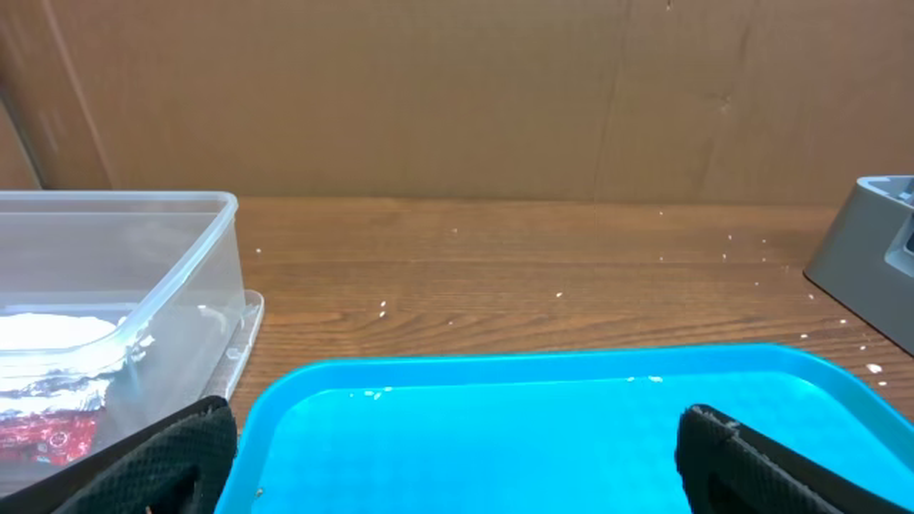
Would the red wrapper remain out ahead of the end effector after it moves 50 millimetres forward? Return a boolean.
True
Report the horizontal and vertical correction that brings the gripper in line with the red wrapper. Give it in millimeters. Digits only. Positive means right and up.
-207, -109
